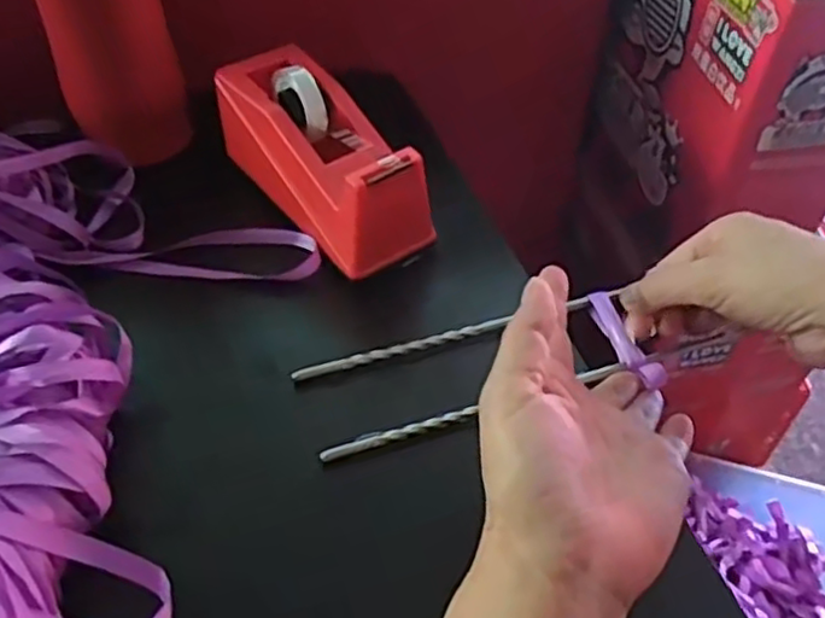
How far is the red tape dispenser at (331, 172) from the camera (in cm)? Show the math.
Edge pixels: (233, 63), (417, 252)
Real size ≈ 15.3 cm
Size in pixels = √((417 - 233)² + (252 - 63)²) = 264 px
Focal length ≈ 780 px
Depth = focal length · real size / size in pixels = 780 · 15.3 / 264 = 45.2 cm
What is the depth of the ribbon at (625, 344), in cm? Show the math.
Edge pixels: (589, 294), (660, 387)
Real size ≈ 6.1 cm
Size in pixels = √((660 - 589)² + (387 - 294)²) = 117 px
Depth = focal length · real size / size in pixels = 780 · 6.1 / 117 = 40.7 cm
